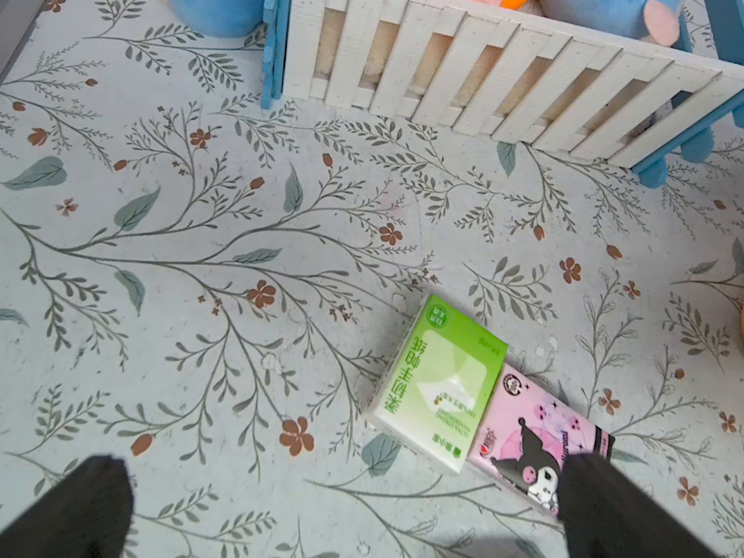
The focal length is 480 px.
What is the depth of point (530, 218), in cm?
32.9
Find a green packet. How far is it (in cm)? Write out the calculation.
Pixel: (440, 380)
Opposite edges: (410, 447), (475, 322)
Apparent span = √((475 - 410)² + (447 - 322)²) = 141 px
Actual span ≈ 7.2 cm
Depth = focal length × actual span / apparent span = 480 × 7.2 / 141 = 24.5 cm
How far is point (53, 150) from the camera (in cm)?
29.3
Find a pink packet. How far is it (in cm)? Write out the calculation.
Pixel: (535, 431)
Opposite edges: (510, 483), (562, 403)
Apparent span = √((562 - 510)² + (483 - 403)²) = 95 px
Actual span ≈ 5.0 cm
Depth = focal length × actual span / apparent span = 480 × 5.0 / 95 = 25.3 cm
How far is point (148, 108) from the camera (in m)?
0.313
